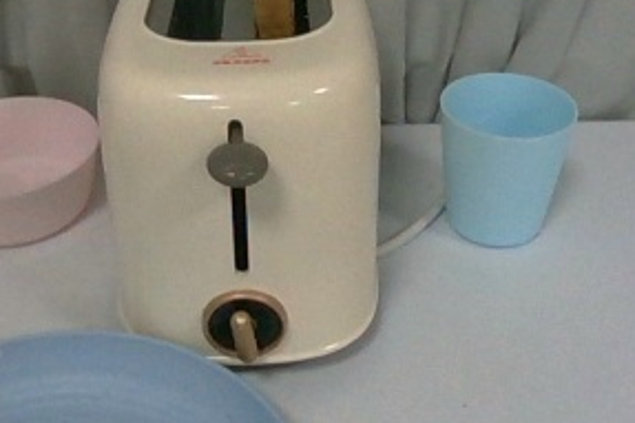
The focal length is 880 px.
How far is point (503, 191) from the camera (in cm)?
48.8
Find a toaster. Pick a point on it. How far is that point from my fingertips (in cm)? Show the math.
Where the fingertips would meet: at (318, 317), depth ~ 10.0 cm
Toaster: at (240, 140), depth ~ 36.4 cm
Ahead = object depth - fingertip depth = 36.4 - 10.0 = 26.4 cm
Right of the fingertips ~ -1.2 cm
Down from the fingertips ~ -1.4 cm
Total distance = sqrt(ahead**2 + right**2 + down**2) = sqrt(26.4**2 + (-1.2)**2 + (-1.4)**2) = 26.5 cm
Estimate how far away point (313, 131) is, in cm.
36.9
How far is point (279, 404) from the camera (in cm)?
42.4
